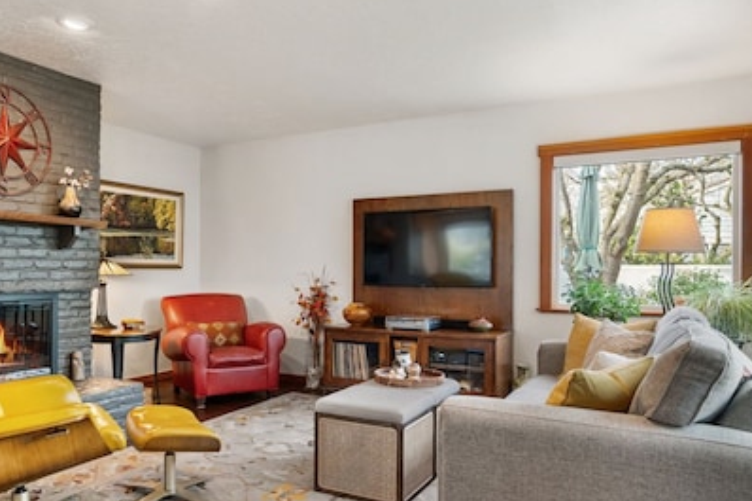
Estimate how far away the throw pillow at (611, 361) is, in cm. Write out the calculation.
Edge pixels: (585, 368), (637, 359)
Real size ≈ 24.4 cm
Apparent size = sqrt((637 - 585)^2 + (368 - 359)^2) = 53 px
Focal length ≈ 610 px
Depth = focal length * real size / apparent size = 610 * 24.4 / 53 = 280.8 cm
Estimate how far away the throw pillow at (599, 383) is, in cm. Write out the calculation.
Edge pixels: (546, 402), (652, 359)
Real size ≈ 39.0 cm
Apparent size = sqrt((652 - 546)^2 + (402 - 359)^2) = 114 px
Depth = focal length * real size / apparent size = 610 * 39.0 / 114 = 208.7 cm
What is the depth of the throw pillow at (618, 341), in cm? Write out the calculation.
Edge pixels: (588, 344), (651, 344)
Real size ≈ 33.7 cm
Apparent size = 651 - 588 = 63 px
Depth = focal length * real size / apparent size = 610 * 33.7 / 63 = 326.3 cm
